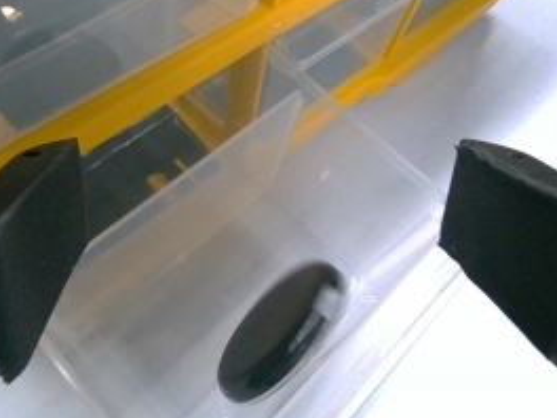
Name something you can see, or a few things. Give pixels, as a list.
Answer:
- flat black disc (279, 332)

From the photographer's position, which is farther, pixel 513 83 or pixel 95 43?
pixel 513 83

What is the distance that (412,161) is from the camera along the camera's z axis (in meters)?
0.291

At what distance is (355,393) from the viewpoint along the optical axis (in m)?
0.219

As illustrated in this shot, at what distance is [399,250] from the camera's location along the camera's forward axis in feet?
0.851

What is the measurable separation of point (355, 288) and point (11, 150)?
0.181 meters

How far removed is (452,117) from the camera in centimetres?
31.4

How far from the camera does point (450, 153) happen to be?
0.299m

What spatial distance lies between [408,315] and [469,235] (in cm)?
15.4

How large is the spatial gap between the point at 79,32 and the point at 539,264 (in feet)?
0.356

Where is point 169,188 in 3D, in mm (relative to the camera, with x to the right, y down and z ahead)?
(-35, -6, 143)

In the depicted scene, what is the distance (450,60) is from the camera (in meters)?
0.339

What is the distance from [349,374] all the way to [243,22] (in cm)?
16.5

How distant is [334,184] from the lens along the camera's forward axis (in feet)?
0.894

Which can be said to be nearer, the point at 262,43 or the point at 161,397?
the point at 262,43

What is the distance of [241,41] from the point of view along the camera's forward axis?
0.494 ft

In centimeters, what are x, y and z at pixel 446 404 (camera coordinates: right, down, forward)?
(7.9, 9.2, 22.5)

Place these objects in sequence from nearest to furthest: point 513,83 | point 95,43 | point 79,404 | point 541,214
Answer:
point 541,214, point 95,43, point 79,404, point 513,83
